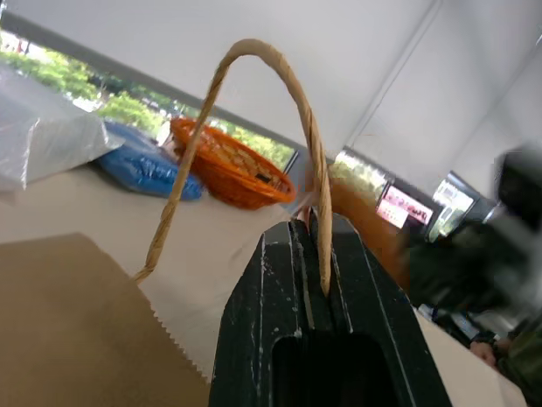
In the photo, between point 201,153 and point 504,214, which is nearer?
point 504,214

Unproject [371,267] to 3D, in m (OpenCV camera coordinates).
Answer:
(0.019, 0.012, 0.066)

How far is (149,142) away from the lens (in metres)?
0.52

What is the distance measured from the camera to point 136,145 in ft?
1.51

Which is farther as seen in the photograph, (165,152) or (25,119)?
(165,152)

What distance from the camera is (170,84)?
2.430ft

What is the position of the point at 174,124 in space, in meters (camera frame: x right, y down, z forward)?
(-0.168, -0.138, 0.604)

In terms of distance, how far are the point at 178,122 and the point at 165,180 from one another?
20.5 centimetres

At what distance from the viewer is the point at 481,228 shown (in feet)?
0.64

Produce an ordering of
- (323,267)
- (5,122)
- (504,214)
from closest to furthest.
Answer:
(323,267) < (504,214) < (5,122)

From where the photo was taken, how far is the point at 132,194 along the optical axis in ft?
1.50

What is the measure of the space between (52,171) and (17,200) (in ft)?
0.24

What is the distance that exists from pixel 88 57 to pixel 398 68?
102.8cm

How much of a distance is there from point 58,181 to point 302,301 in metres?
0.41

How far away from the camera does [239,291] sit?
0.214 feet

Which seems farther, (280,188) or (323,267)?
(280,188)

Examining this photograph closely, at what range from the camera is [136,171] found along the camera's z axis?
0.43 m

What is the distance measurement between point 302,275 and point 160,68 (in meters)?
0.74

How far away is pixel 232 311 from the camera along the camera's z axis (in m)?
0.06

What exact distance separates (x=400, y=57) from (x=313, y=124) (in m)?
1.33

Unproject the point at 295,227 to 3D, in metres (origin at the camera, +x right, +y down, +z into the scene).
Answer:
(0.006, 0.006, 0.084)

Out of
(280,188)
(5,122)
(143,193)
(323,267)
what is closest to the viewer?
(323,267)

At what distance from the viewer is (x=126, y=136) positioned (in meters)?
0.47
